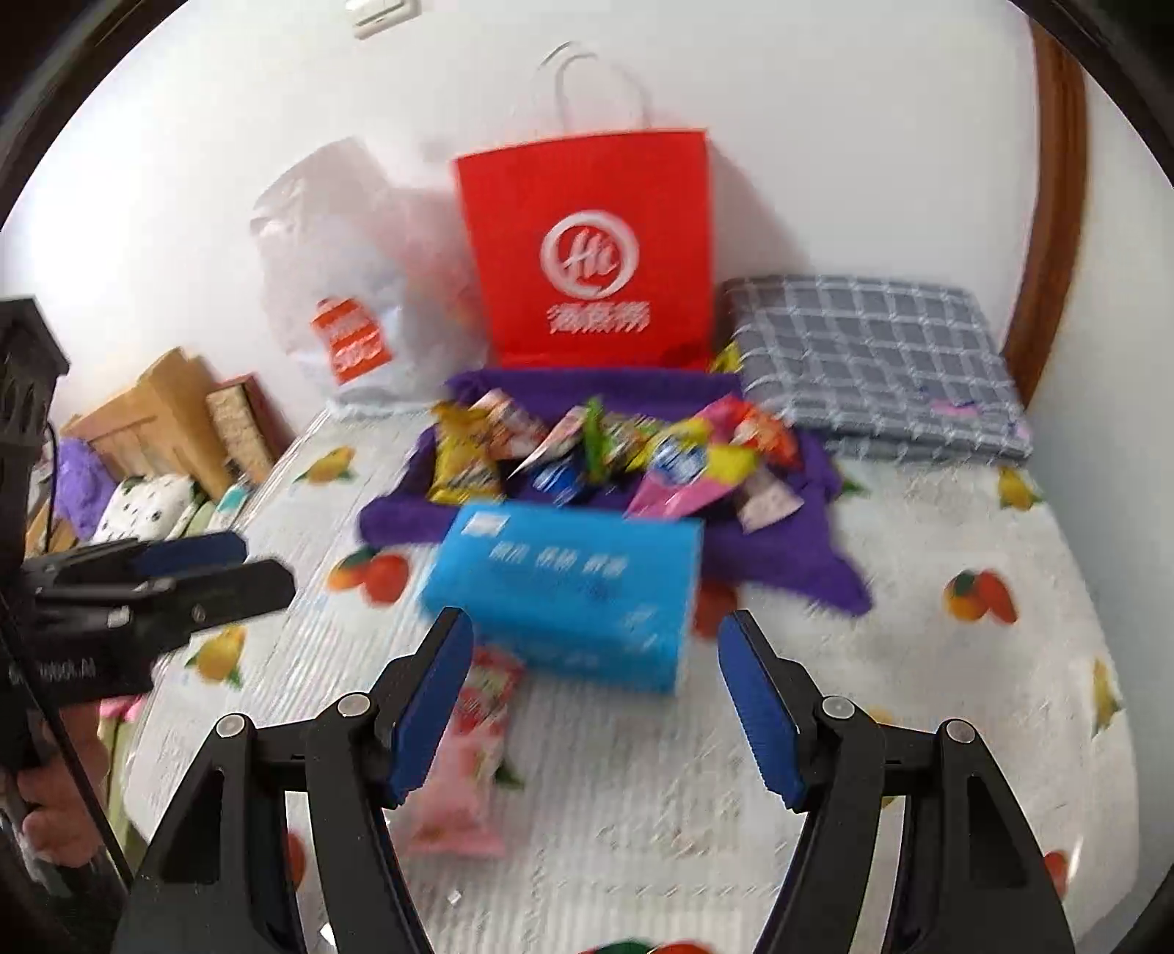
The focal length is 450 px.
Rotate this image 180 degrees: would the pink snack packet at (446, 813) then appear lower than the blue tissue pack?
No
Suppose I mirror this picture across its horizontal axis. Would the purple cloth at (792, 555) then appear on the left or right?
Right
